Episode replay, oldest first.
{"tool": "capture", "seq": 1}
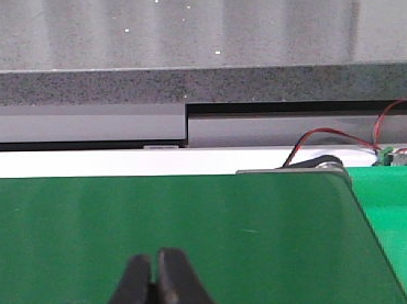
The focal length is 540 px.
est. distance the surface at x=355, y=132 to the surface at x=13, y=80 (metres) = 0.355
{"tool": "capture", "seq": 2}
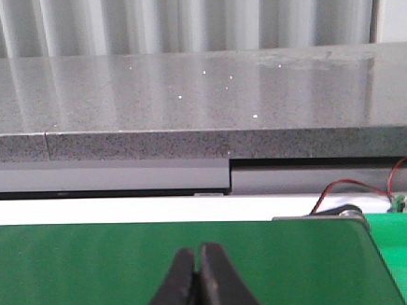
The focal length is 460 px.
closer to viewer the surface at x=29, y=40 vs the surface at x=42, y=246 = surface at x=42, y=246
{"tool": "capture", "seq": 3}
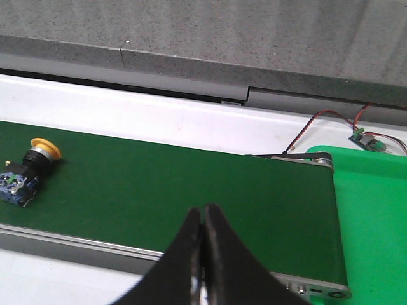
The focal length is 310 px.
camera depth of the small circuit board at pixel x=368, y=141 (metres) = 0.512
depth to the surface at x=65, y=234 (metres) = 0.328
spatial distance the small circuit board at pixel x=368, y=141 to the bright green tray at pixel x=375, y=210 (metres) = 0.128
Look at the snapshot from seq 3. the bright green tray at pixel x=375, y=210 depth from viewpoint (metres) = 0.432
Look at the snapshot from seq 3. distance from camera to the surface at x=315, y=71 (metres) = 0.503
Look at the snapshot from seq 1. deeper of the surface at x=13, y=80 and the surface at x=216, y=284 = surface at x=13, y=80
